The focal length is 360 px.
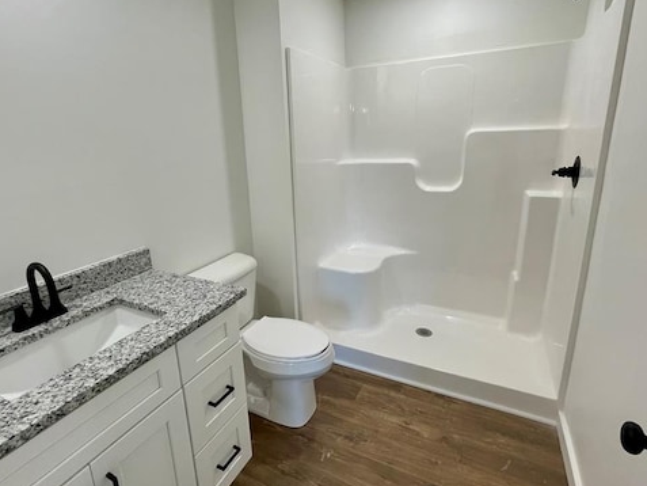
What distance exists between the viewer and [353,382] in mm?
2130

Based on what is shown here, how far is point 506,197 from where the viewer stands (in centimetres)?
227

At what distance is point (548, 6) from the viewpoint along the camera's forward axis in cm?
201

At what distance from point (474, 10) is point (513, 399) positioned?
2.25 meters

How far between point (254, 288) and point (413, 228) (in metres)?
1.25

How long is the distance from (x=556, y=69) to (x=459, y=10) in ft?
2.27

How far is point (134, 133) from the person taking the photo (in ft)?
4.63

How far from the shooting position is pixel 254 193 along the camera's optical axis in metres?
2.05

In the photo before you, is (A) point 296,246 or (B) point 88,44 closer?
(B) point 88,44

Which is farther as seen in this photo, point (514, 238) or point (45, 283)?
point (514, 238)

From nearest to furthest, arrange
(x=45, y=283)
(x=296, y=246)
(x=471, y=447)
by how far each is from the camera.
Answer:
(x=45, y=283) < (x=471, y=447) < (x=296, y=246)

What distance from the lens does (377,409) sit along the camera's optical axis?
6.30ft

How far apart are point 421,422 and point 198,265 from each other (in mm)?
1359

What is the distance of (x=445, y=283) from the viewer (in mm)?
2588

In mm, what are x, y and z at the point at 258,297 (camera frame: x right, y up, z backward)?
(-409, -331, -2221)

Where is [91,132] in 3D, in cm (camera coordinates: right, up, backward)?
(-86, 41, -126)

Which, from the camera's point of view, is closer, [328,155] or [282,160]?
[282,160]

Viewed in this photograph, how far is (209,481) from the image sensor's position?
1.31 m

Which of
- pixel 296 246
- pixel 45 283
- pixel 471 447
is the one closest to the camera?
pixel 45 283

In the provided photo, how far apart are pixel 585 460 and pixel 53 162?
219 centimetres

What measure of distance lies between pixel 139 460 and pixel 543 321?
226 centimetres

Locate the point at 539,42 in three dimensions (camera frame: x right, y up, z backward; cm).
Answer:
(127, 119, -208)

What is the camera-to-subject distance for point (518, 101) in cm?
215
